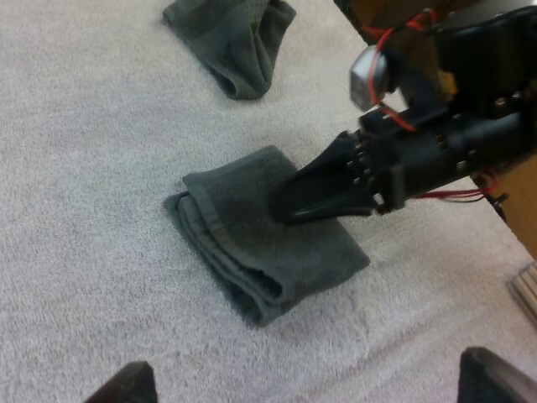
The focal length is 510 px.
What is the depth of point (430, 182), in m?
0.306
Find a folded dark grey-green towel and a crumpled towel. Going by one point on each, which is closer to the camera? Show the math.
Folded dark grey-green towel: at (252, 243), depth ≈ 40.1 cm
Crumpled towel: at (236, 38), depth ≈ 50.9 cm
Comparison: 40.1 < 50.9
Closer to the camera: folded dark grey-green towel
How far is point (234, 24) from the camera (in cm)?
50.9
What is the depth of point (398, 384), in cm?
40.2
